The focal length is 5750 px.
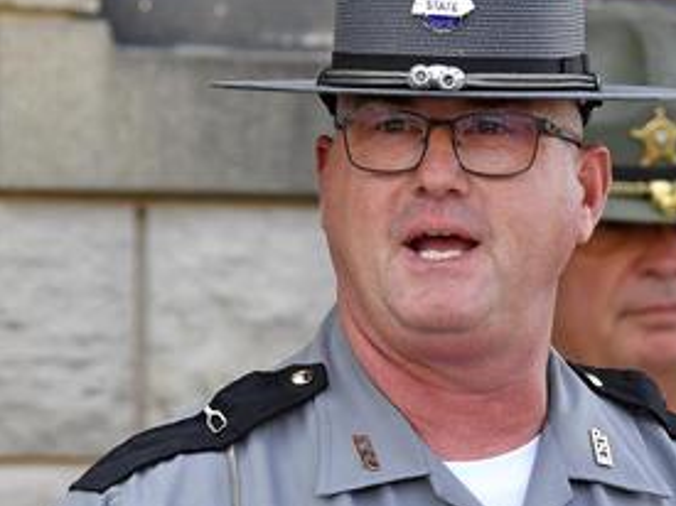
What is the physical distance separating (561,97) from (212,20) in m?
4.59

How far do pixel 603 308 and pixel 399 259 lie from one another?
2946 mm

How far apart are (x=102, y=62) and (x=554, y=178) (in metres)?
3.86

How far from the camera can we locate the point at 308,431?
6628mm

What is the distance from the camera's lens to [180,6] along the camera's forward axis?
11.1 m

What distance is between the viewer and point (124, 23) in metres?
10.9

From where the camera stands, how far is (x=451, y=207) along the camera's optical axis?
21.4 ft

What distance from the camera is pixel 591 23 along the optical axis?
9.96 meters

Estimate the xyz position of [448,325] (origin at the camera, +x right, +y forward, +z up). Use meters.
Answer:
(0.13, 6.52, -0.08)

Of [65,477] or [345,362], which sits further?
[65,477]

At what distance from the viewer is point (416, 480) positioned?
21.5 feet

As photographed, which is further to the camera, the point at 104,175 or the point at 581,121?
the point at 104,175

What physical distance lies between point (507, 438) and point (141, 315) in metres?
3.77

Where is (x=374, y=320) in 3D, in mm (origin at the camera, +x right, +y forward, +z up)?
(42, 6610, -78)

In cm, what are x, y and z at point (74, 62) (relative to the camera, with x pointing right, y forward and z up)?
(-48, 1045, 35)

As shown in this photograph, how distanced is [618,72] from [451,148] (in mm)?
3311

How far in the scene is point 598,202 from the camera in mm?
7200

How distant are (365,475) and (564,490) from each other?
0.93 feet

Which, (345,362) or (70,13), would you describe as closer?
(345,362)

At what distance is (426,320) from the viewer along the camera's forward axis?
6.50m

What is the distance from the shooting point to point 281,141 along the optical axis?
34.9 feet
